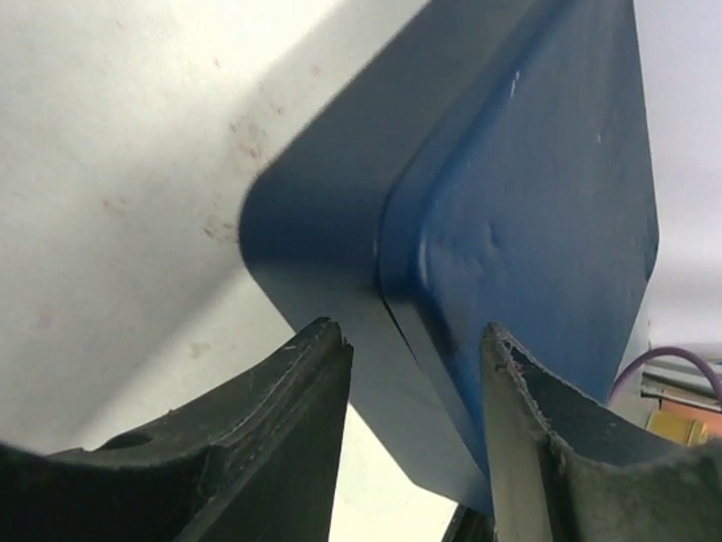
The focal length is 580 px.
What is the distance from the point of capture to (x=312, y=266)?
0.154m

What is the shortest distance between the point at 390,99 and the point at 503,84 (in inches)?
1.40

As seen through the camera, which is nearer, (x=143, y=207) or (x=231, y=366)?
(x=143, y=207)

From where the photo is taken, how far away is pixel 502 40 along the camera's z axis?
6.89 inches

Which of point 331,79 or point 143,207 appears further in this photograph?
point 331,79

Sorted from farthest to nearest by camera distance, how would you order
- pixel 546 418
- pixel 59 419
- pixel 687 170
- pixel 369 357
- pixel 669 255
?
pixel 669 255
pixel 687 170
pixel 369 357
pixel 59 419
pixel 546 418

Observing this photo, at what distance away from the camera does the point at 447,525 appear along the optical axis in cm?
30.1

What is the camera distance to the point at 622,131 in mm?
242

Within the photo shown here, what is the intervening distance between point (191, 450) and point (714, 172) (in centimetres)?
49.4

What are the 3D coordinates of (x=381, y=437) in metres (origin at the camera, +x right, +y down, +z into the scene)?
(0.009, 0.068, 0.237)

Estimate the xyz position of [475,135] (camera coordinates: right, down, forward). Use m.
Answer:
(0.031, -0.036, 0.151)

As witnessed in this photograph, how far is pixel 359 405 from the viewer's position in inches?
8.65

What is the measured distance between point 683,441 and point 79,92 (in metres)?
0.696

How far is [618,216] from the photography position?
0.817 ft

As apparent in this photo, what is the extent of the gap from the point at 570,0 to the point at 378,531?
224mm

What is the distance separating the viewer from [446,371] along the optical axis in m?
0.157

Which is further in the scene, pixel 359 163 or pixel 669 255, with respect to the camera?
pixel 669 255

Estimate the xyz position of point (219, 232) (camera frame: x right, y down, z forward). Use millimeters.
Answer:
(-40, -11, 170)

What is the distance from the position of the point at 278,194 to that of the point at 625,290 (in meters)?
0.189

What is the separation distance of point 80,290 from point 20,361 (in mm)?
19

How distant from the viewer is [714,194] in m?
0.456

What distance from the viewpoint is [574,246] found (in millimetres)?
210

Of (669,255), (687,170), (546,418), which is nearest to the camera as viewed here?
(546,418)
